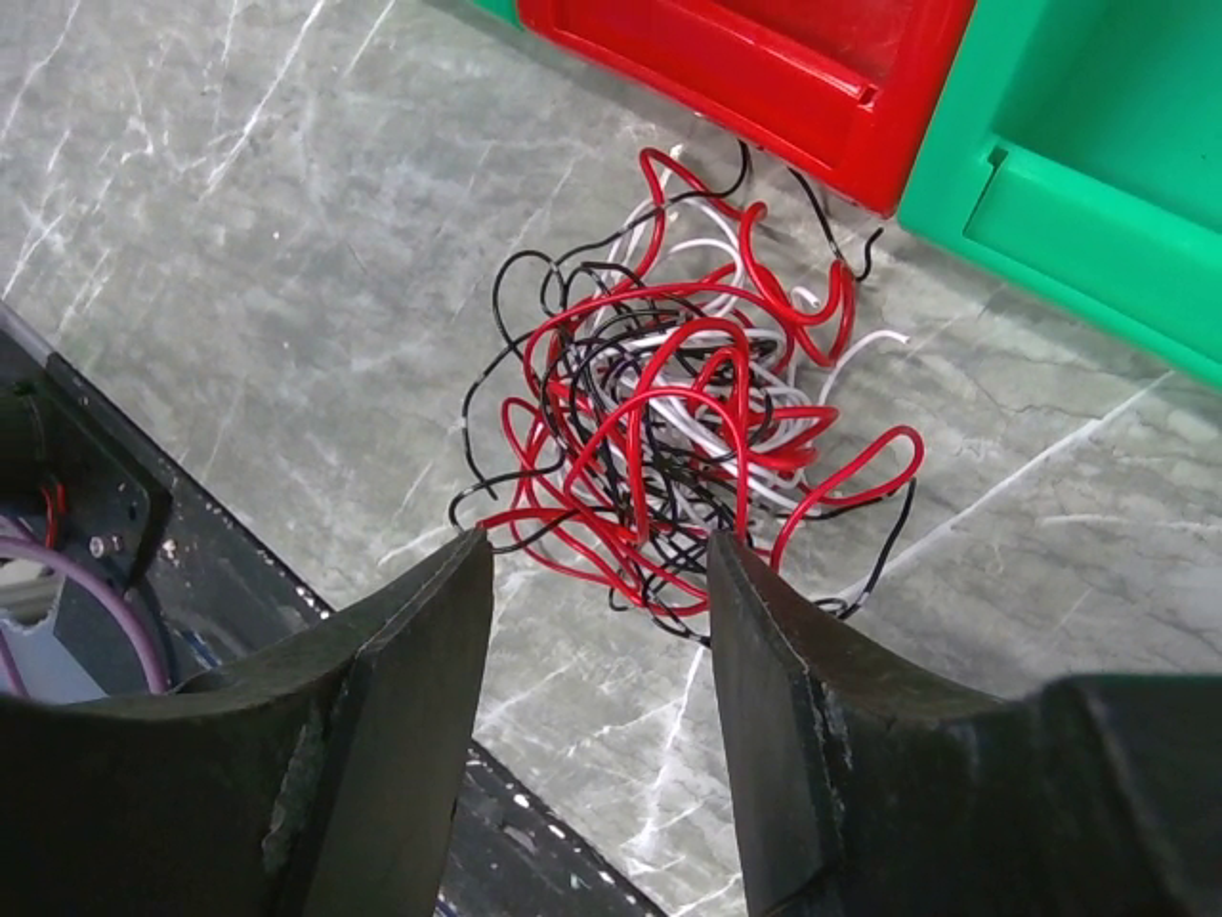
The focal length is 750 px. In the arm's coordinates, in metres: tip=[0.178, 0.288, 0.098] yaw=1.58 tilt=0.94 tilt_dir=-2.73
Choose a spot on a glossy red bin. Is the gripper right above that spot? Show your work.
Glossy red bin: at (825, 81)
Going straight down, the gripper lands at: (714, 516)
Gap right in the picture: about 0.035 m
Gap up in the picture: about 0.100 m
Picture right, in the arm's axes = (cos(yaw), sin(yaw)) = (cos(1.58), sin(1.58)) = (-0.009, 1.000)
Picture up, in the arm's axes = (-sin(yaw), cos(yaw)) = (-1.000, -0.009)
Move = gap right * picture right + gap up * picture up = 0.035 * (-0.009, 1.000) + 0.100 * (-1.000, -0.009) = (-0.100, 0.034) m
New position = tip + move = (0.178, 0.288) + (-0.100, 0.034) = (0.078, 0.322) m
Distance to move = sqrt((-0.100)^2 + 0.034^2) = 0.106 m
Lined up (within 0.02 m)? 0.106 >= 0.02, so no
